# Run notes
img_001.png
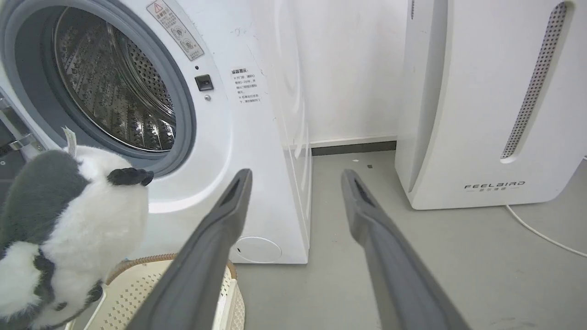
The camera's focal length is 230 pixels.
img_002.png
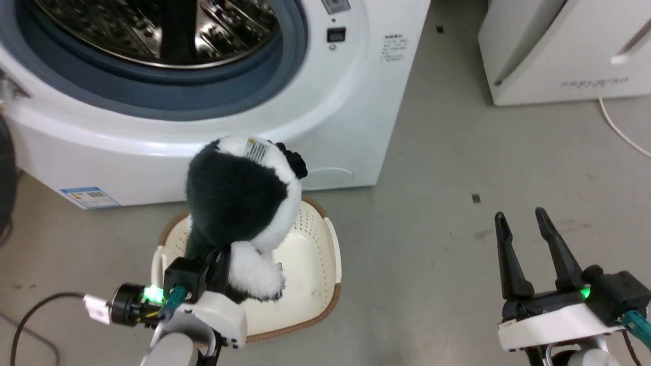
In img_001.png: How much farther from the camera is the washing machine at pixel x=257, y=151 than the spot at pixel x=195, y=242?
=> About 30.5cm.
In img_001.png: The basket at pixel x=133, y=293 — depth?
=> About 51.0cm.
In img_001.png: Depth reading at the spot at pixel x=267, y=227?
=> About 49.5cm.
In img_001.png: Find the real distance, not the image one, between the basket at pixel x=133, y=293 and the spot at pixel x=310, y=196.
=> About 54.3cm.
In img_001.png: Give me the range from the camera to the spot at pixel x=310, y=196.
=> About 78.0cm.
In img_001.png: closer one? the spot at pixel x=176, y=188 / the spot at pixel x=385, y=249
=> The spot at pixel x=385, y=249.
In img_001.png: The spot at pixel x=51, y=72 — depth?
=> About 42.3cm.
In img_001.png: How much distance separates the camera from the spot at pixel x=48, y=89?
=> About 42.4cm.
